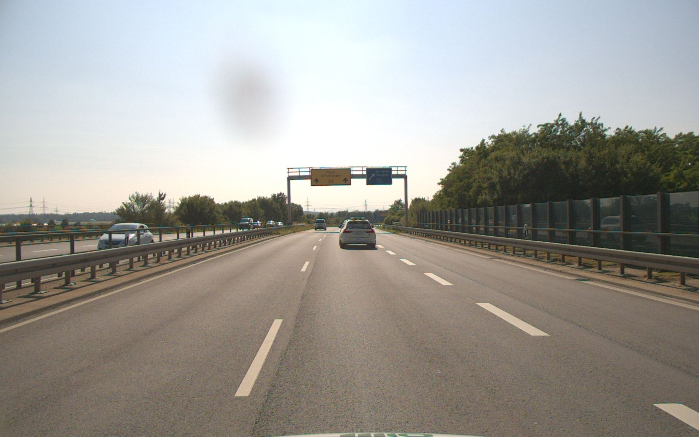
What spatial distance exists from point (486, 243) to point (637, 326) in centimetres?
2389

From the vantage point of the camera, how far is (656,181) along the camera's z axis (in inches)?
2295

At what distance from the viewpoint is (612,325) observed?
341 inches

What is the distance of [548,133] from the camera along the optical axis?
6915 centimetres

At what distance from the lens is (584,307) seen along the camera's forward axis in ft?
34.3

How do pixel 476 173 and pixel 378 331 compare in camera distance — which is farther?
pixel 476 173

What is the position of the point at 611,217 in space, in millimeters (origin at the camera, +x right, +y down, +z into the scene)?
(8114, 67, 18614)

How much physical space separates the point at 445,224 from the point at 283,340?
3807 cm

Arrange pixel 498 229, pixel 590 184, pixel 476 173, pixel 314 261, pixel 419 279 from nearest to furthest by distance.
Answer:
pixel 419 279
pixel 314 261
pixel 498 229
pixel 590 184
pixel 476 173

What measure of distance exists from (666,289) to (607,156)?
50.7 metres

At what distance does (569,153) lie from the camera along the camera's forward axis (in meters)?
59.2

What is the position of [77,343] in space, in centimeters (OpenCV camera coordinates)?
(-343, 152, 728)

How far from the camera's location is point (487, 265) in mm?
19997

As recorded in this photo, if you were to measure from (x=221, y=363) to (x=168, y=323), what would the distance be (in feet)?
9.04

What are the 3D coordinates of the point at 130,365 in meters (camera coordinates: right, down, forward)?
(-2.34, 1.49, 6.12)

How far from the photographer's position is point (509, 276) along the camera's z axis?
53.2 feet

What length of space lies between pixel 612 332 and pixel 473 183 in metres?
59.3

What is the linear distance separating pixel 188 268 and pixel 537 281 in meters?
10.3

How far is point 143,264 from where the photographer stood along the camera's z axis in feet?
59.2

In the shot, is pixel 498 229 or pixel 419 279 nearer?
pixel 419 279

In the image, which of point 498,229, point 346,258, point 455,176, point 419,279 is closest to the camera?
point 419,279

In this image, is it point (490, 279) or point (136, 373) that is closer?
point (136, 373)

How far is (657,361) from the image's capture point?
643 cm
